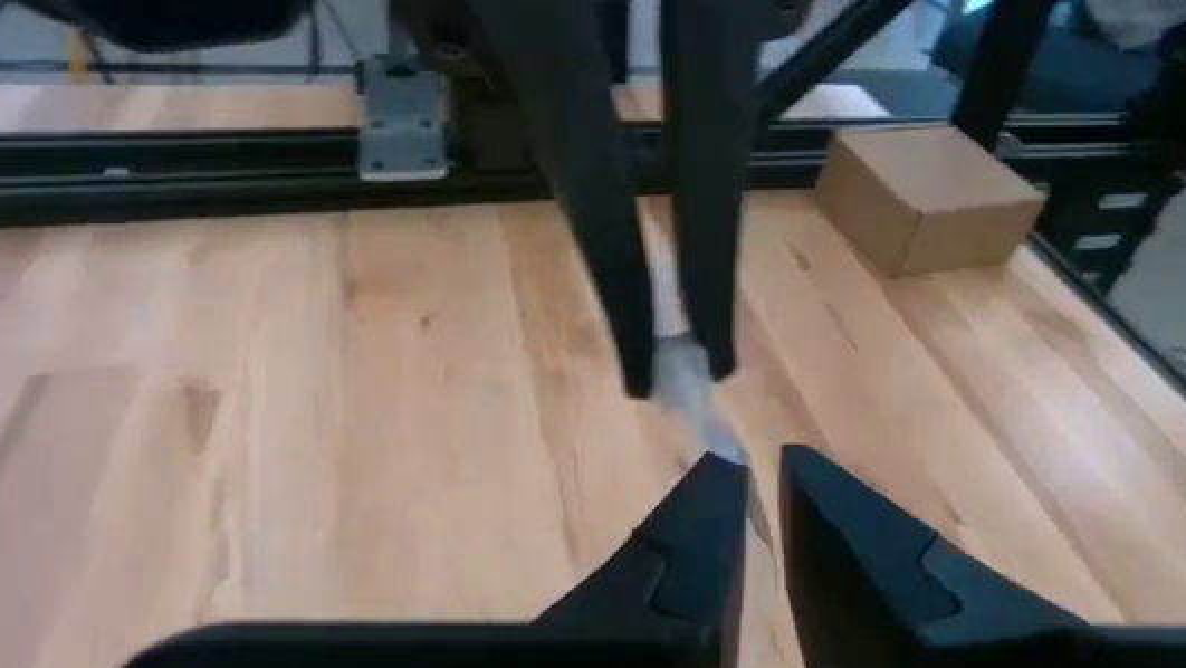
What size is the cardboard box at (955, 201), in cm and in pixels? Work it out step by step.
True span ≈ 14.7 cm
Edges: (818, 201), (1041, 201)
Span in the image = 1041 − 818 = 223 px
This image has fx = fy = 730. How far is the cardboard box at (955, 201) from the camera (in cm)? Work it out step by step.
Depth = focal length × true span ÷ span in the image = 730 × 14.7 ÷ 223 = 48.1 cm
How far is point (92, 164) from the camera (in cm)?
42.5
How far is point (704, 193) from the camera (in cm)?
10.6
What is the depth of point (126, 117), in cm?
47.8
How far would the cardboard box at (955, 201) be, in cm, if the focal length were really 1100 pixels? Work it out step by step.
Depth = focal length × true span ÷ span in the image = 1100 × 14.7 ÷ 223 = 72.5 cm
